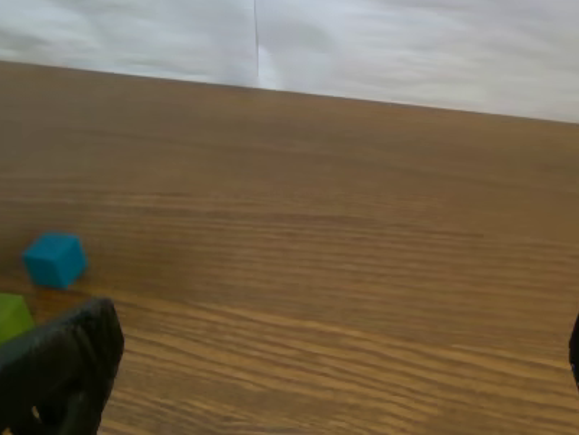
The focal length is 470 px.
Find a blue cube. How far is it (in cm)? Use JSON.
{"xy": [54, 256], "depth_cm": 32.2}
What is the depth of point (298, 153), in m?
0.511
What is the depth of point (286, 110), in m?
0.602
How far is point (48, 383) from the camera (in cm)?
7.7
